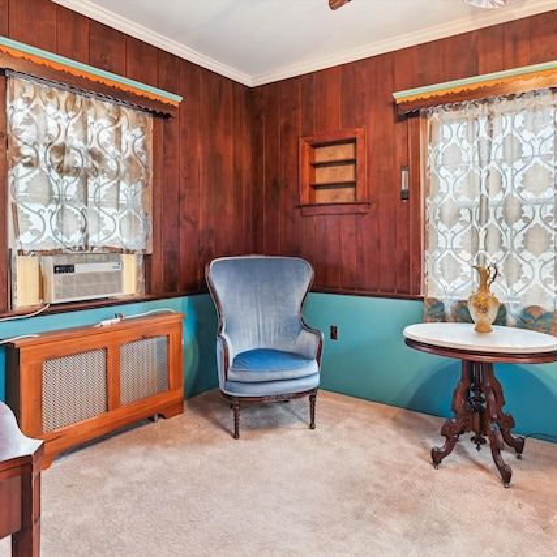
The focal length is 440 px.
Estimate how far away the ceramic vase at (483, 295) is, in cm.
241.4
